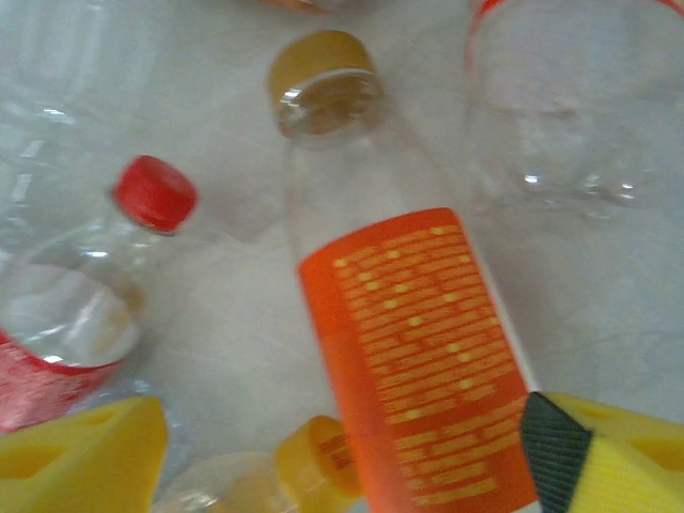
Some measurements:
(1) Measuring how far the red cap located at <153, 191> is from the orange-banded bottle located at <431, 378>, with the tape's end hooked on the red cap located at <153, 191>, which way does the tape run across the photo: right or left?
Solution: right
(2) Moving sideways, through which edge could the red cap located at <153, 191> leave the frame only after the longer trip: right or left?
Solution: right
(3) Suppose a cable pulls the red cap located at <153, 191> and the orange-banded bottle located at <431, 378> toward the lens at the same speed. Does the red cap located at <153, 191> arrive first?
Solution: no
